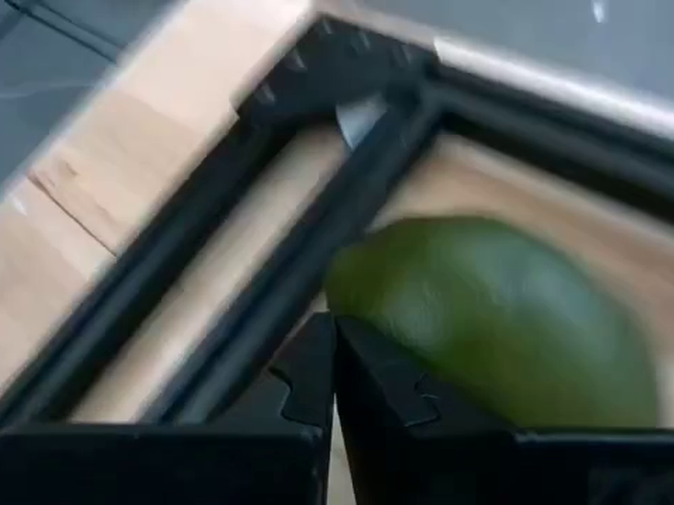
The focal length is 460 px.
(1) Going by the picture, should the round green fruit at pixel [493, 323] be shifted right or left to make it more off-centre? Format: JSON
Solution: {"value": "right"}
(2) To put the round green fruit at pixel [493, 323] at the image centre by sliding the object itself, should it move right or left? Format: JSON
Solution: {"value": "left"}
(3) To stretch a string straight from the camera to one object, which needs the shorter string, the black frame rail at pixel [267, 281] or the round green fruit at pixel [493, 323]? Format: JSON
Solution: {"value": "the round green fruit"}
